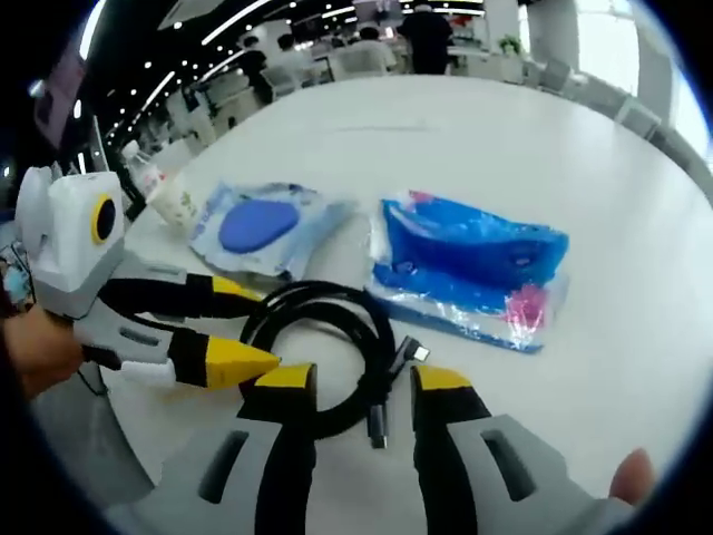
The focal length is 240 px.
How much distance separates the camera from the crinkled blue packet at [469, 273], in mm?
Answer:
145 mm.
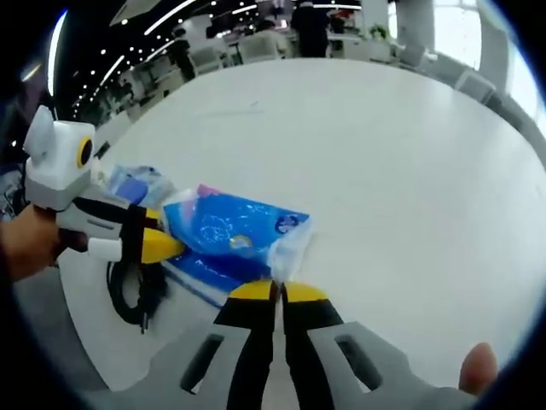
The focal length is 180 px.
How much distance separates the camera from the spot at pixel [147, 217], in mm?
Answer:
149 mm.
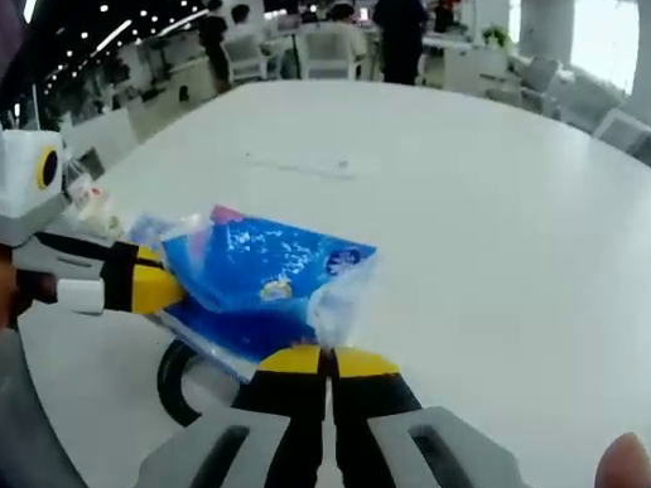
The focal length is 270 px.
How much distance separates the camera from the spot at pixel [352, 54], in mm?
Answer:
1917 mm.
